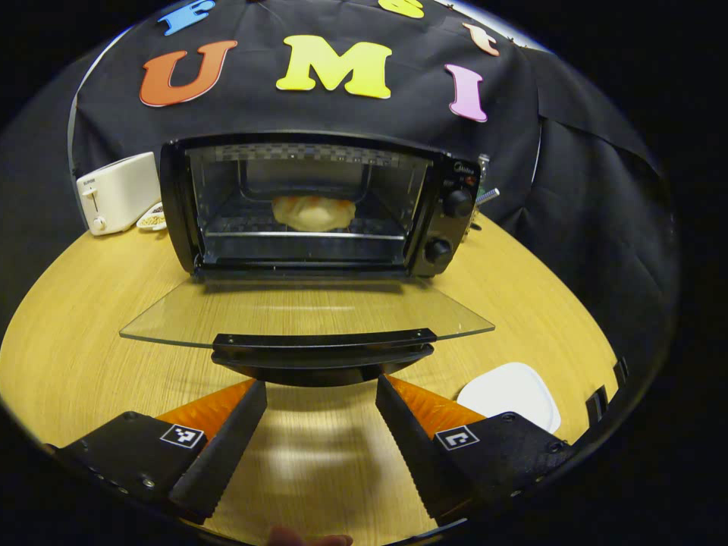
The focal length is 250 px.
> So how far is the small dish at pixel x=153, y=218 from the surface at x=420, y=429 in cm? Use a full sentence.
The small dish at pixel x=153, y=218 and the surface at x=420, y=429 are 54.2 cm apart.
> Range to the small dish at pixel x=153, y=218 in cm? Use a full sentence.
The photo places the small dish at pixel x=153, y=218 at a depth of 33.3 cm.
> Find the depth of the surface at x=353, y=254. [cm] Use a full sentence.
The distance from the camera to the surface at x=353, y=254 is 27.9 cm.
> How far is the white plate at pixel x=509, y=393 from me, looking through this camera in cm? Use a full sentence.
The white plate at pixel x=509, y=393 appears at a camera distance of 18.6 cm.
